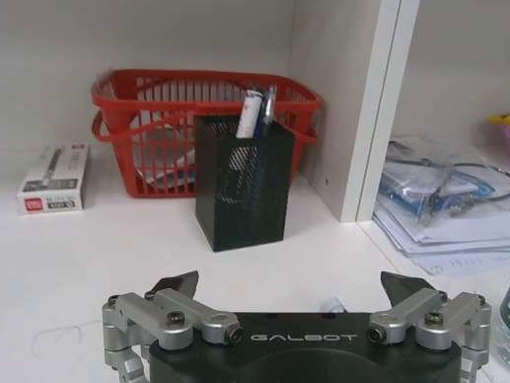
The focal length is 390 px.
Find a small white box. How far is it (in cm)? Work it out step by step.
Position in the image: (51, 188)
Edges: (25, 179), (83, 179)
Apparent span = 83 - 25 = 58 px
Physical span ≈ 5.9 cm
Distance = focal length · physical span / apparent span = 390 · 5.9 / 58 = 39.7 cm
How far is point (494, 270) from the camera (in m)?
0.36
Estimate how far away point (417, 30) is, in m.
0.59
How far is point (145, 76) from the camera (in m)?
0.51
